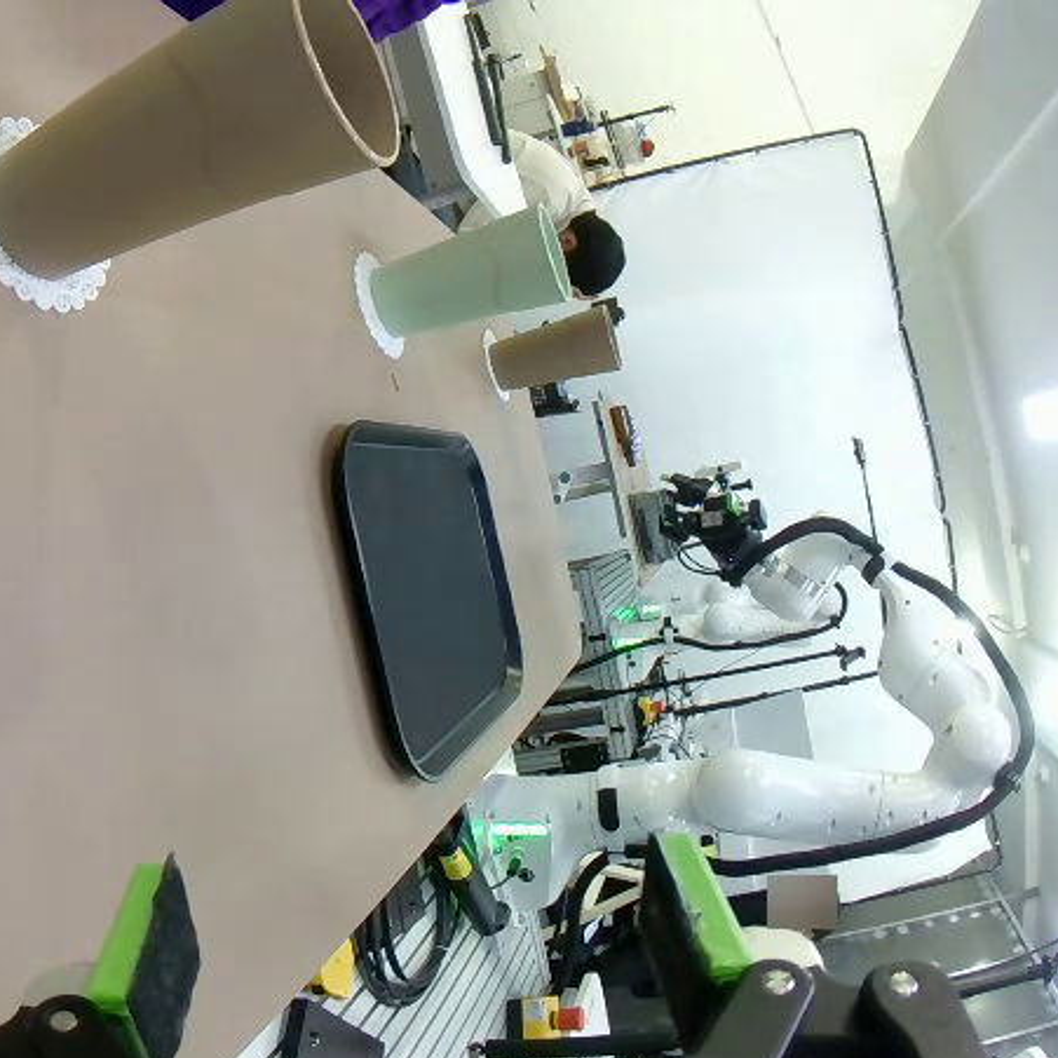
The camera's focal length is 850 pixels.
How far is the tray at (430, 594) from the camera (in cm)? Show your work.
Actual size ~ 26.9 cm
Opposite edges: (393, 426), (465, 751)
Size in the image = sqrt((465 - 393)**2 + (751 - 426)**2) = 333 px
Distance = focal length * actual size / size in the image = 850 * 26.9 / 333 = 68.7 cm
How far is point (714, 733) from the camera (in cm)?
258.9
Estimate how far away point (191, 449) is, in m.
0.41
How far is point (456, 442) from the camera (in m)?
0.83
